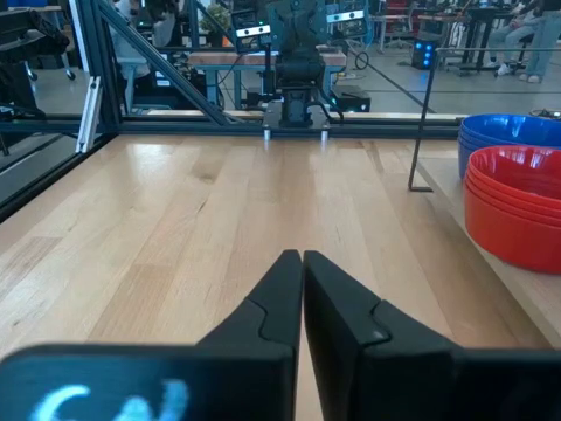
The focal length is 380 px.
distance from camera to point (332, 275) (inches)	3
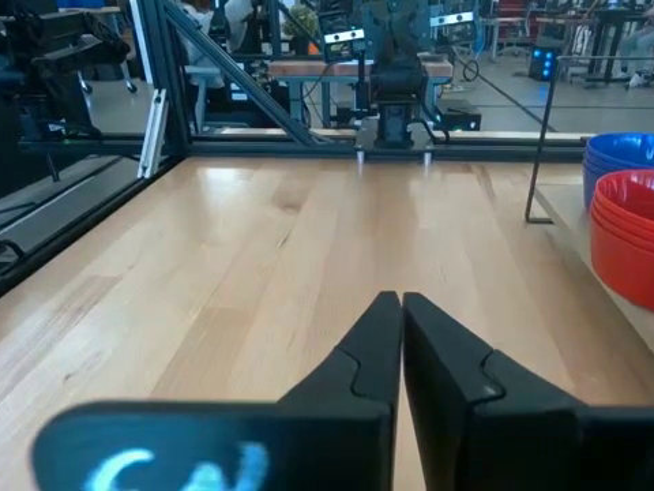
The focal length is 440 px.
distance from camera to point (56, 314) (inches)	18
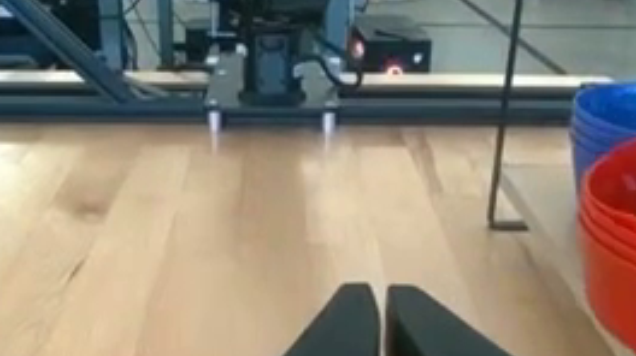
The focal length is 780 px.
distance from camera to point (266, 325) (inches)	19
